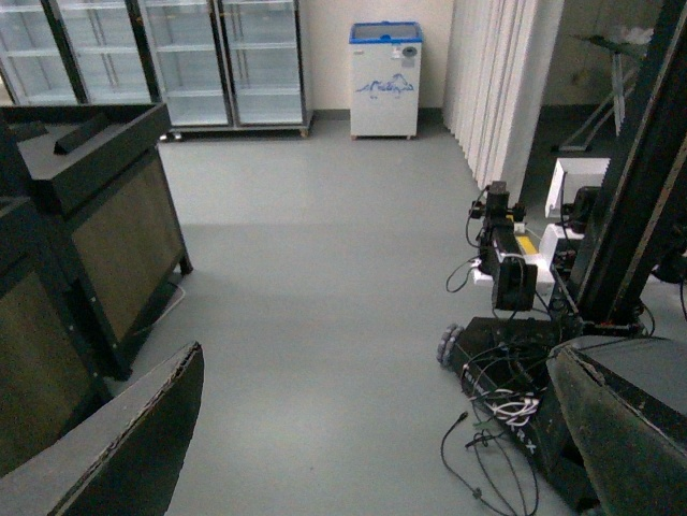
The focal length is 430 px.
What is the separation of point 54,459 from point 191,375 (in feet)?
0.099

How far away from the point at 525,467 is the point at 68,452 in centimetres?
108.2

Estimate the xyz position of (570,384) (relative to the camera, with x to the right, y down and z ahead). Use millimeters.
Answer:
(50, 27, 94)

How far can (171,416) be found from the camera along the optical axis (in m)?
0.083

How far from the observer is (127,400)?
3.06 inches

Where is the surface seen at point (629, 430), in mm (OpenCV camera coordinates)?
(52, 31, 77)

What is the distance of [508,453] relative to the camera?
99.0cm

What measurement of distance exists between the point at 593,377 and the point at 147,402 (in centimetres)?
8.7

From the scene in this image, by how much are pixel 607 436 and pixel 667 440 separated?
0.045 feet

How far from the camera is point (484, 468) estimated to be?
3.120ft

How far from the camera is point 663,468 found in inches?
2.79

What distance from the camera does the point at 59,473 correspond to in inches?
2.44

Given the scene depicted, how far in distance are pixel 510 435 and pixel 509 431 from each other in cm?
1.3

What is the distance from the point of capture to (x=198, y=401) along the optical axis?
97 mm

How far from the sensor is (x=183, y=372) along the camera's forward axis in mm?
88

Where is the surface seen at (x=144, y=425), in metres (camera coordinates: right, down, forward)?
(-0.035, 0.028, 0.075)

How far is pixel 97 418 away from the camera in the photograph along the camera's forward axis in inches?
2.92
